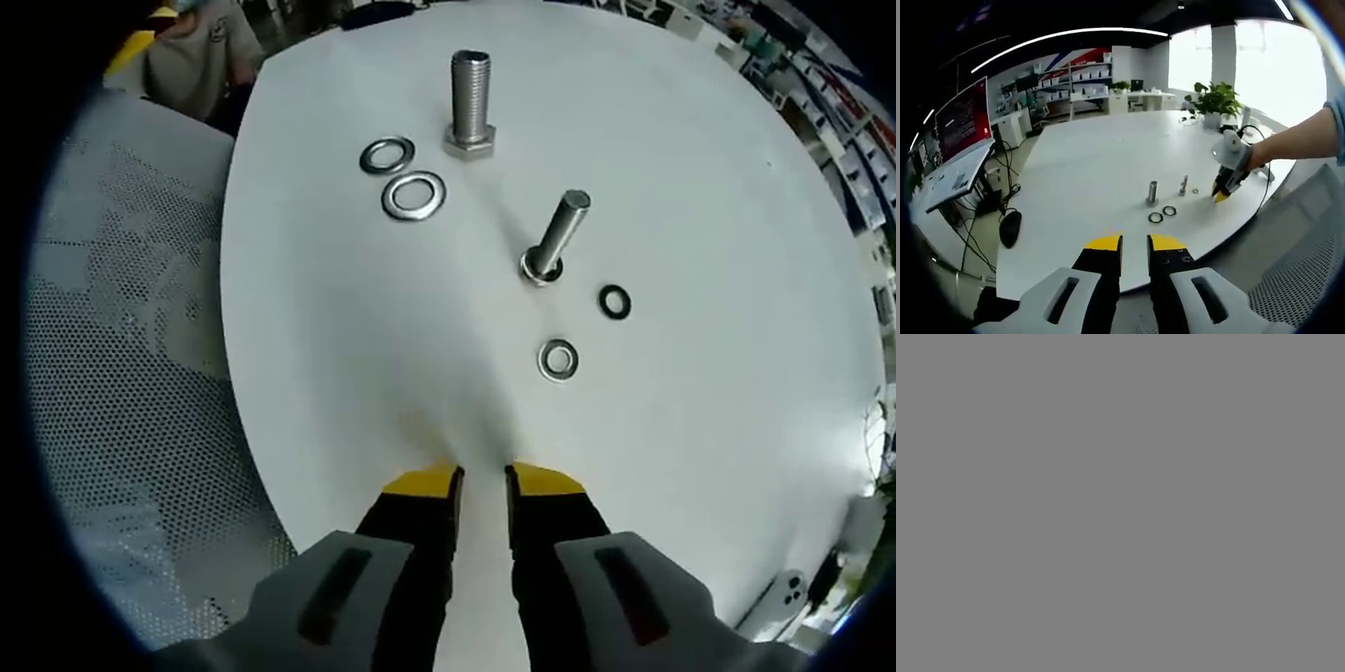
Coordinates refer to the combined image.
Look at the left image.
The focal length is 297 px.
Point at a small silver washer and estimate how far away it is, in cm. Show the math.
Pixel: (558, 359)
Opposite edges: (558, 339), (558, 381)
Span in pixels = 381 - 339 = 42 px
Physical span ≈ 1.9 cm
Distance = focal length × physical span / span in pixels = 297 × 1.9 / 42 = 13.4 cm
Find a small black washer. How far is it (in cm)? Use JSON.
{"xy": [613, 300], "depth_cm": 13.7}
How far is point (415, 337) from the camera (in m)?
0.132
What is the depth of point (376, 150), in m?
0.156
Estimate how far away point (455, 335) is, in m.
0.133
